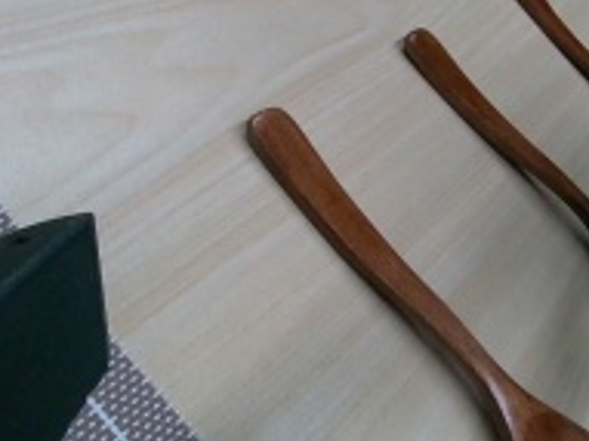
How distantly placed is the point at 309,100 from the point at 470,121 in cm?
7.1

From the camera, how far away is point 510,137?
25.5 centimetres

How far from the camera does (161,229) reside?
17.8 centimetres

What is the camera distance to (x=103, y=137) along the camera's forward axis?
184mm

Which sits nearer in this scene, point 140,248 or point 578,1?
point 140,248

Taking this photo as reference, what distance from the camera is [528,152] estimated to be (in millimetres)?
253

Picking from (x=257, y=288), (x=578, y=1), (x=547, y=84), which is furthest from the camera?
(x=578, y=1)

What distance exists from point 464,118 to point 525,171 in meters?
0.03

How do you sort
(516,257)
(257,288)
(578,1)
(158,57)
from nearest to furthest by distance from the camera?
(257,288) → (158,57) → (516,257) → (578,1)

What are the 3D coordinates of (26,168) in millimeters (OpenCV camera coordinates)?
(-65, -13, 171)

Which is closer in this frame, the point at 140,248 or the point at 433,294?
the point at 140,248

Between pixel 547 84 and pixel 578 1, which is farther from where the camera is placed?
pixel 578 1

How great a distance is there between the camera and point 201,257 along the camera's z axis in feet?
0.59

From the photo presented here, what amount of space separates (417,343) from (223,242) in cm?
6.4

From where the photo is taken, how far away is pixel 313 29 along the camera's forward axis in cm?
24.7

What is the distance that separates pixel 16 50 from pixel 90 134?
3.1 centimetres

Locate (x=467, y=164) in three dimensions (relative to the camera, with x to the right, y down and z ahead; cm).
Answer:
(6.5, -2.1, 24.7)

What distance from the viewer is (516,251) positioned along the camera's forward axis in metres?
0.23

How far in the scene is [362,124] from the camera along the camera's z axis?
232 mm

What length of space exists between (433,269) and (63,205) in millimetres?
111

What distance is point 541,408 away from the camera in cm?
18.8

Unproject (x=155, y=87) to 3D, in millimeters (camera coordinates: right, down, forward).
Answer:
(-40, -39, 200)
